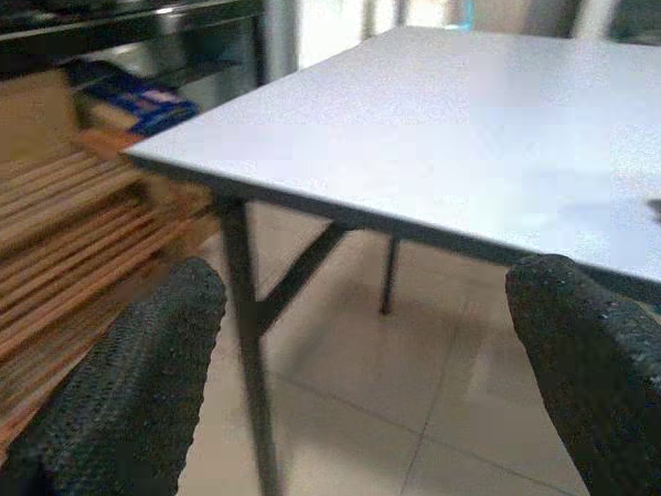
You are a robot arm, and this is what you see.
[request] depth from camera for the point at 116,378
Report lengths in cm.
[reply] 6 centimetres
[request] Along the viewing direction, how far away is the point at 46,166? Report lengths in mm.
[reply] 839 millimetres
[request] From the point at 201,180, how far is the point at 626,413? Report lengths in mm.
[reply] 341 millimetres
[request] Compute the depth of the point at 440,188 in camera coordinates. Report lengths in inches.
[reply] 13 inches
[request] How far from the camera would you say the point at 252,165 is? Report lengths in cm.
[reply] 36 centimetres
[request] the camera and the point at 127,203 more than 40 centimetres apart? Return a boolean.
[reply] true
